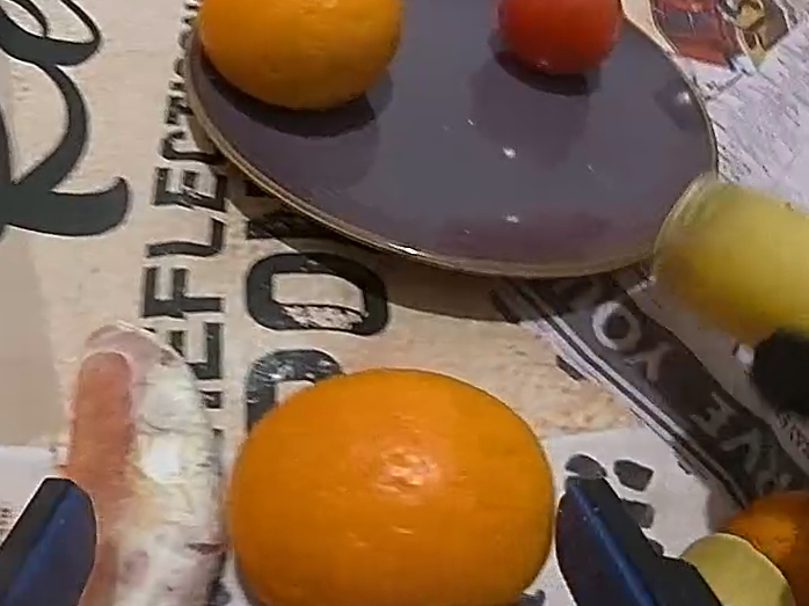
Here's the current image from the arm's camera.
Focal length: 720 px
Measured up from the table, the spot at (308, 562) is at 1.8 in.
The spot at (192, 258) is 0.0 in above the table.
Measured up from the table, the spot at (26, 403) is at 0.0 in.
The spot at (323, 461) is 2.0 in above the table.
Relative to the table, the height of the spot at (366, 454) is 2.1 in.
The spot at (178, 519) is 0.8 in above the table.
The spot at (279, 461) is 1.9 in above the table.
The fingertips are 1.4 in off the table.
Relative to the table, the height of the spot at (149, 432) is 0.7 in.
